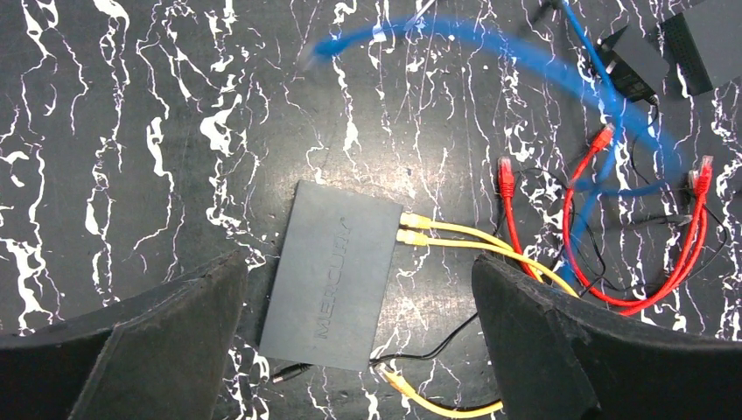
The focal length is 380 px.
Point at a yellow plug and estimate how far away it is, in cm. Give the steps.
Position in the image: (413, 238)
Endpoints: (397, 234), (427, 241)
Size in the image = sqrt((427 - 397)**2 + (241 - 234)**2) = 31 px
Real size ~ 3.1 cm
Distance = focal length * real size / size in the image = 380 * 3.1 / 31 = 38.0 cm
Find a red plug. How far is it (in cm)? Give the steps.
Position in the image: (506, 179)
Endpoints: (506, 157), (506, 198)
Size in the image = 198 - 157 = 41 px
Real size ~ 4.4 cm
Distance = focal length * real size / size in the image = 380 * 4.4 / 41 = 40.8 cm
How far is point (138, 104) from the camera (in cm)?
33.3
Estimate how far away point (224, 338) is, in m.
0.127
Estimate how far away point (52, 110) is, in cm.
31.9
